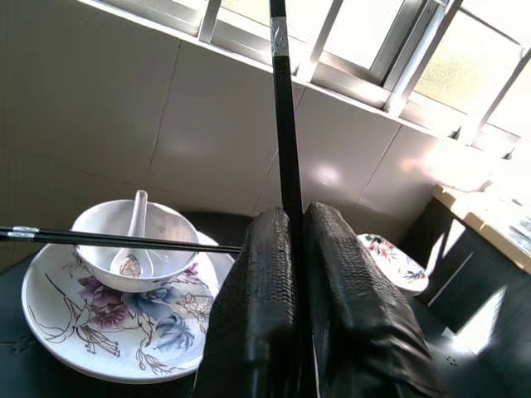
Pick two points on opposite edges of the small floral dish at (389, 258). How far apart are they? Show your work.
Real size ≈ 13.1 cm
Edges: (363, 234), (423, 289)
Size in pixels = √((423 − 363)² + (289 − 234)²) = 81 px
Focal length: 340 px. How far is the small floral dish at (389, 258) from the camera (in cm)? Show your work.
Depth = focal length × real size ÷ size in pixels = 340 × 13.1 ÷ 81 = 55.0 cm
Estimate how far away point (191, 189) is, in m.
0.570
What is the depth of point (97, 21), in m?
0.420
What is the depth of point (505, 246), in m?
0.536
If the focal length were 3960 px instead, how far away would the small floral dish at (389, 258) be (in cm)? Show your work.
Depth = focal length × real size ÷ size in pixels = 3960 × 13.1 ÷ 81 = 640.4 cm
